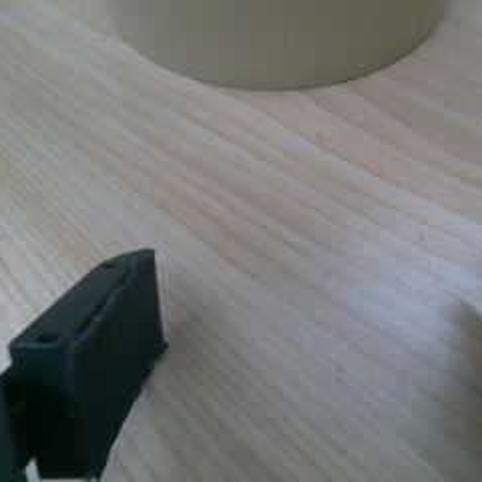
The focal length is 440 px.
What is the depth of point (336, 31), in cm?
12.8
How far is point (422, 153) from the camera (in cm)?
12.9
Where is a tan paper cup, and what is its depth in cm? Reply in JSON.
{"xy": [252, 45], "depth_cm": 12.9}
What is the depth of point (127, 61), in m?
0.15
